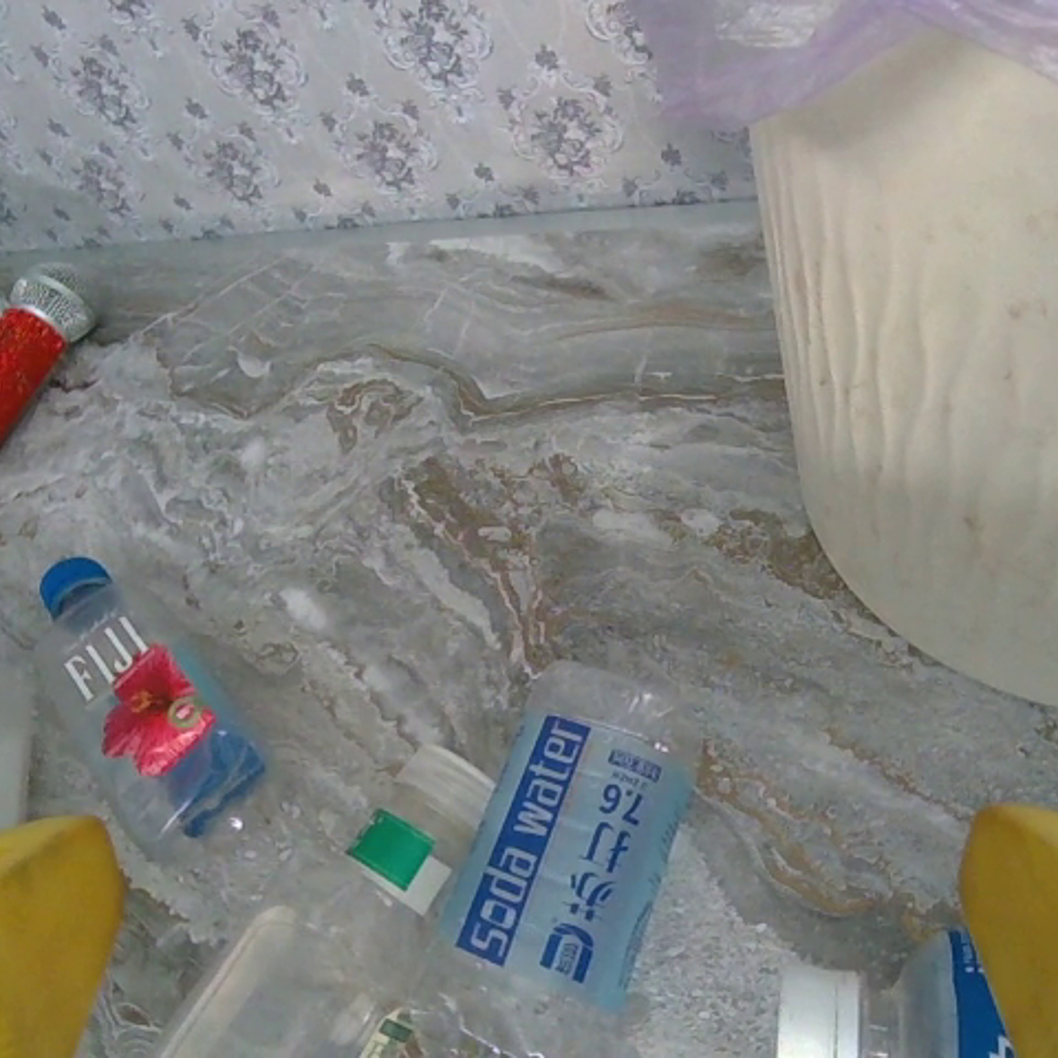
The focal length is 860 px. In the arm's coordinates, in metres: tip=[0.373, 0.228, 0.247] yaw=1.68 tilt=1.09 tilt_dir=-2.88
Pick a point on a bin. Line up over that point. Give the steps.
Bin: at (1015, 397)
Going straight down, the gripper lands at: (742, 1042)
Offset right in the picture ≈ 0.087 m
Offset up in the picture ≈ 0.099 m
Picture right, in the arm's axes = (cos(yaw), sin(yaw)) = (cos(1.68), sin(1.68)) = (-0.109, 0.994)
Picture up, in the arm's axes = (-sin(yaw), cos(yaw)) = (-0.994, -0.109)
Move = offset right × picture right + offset up × picture up = 0.087 × (-0.109, 0.994) + 0.099 × (-0.994, -0.109) = (-0.108, 0.076) m
Goal = tip + move = (0.373, 0.228) + (-0.108, 0.076) = (0.265, 0.304) m
Distance to move = √((-0.108)² + 0.076²) = 0.132 m
Lined up already (within 0.02 m)? 0.132 ≥ 0.02, so no
